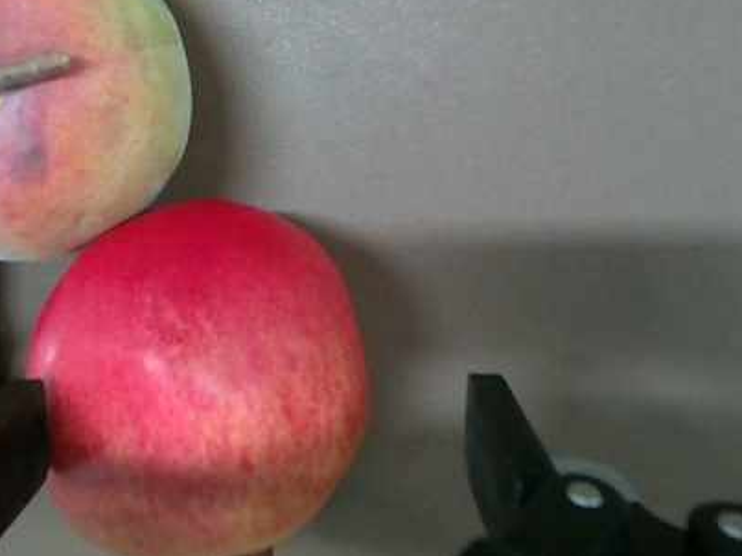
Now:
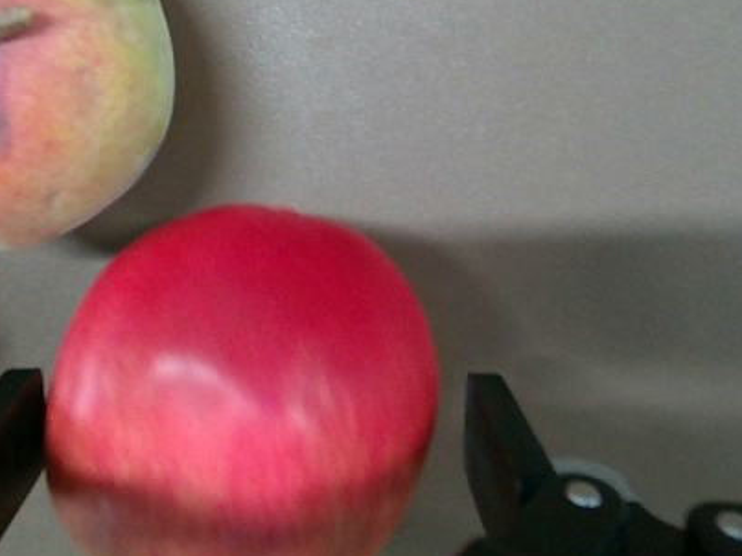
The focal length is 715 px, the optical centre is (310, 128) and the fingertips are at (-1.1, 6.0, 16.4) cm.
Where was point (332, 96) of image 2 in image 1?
[334, 126]
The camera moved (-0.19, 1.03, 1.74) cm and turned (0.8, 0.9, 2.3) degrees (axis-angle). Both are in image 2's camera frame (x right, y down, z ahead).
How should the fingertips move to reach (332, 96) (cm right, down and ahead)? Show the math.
Match in image 1: (334, 126)
Lens distortion: small
With the camera's turn undone = (334, 126) rotated by (-0.8, -0.9, -2.3) degrees = (323, 135)
Shift in y = 135 - 96 = 39 px
Pixels from centre = 135 - 128 = 7 px
Depth = (focal length * move down - pixels from centre * move ahead) / shift = (715 * 1.03 - 7 * 1.74) / 39 = (736.45 - 12.18) / 39 = 724.27 / 39 = 18.6 cm
Right of the camera = (x - centre x) * depth / focal length = (332 - 310) * 18.6 / 715 = 0.6 cm
Down from the camera = (y - centre y) * depth / focal length = (96 - 128) * 18.6 / 715 = -0.8 cm
From the fingertips = (right, down, depth) - fingertips = (0.6, -0.8, 18.6) - (-1.1, 6.0, 16.4) = (1.7, -6.8, 2.2) cm
Would the fingertips close on that exact spot? no
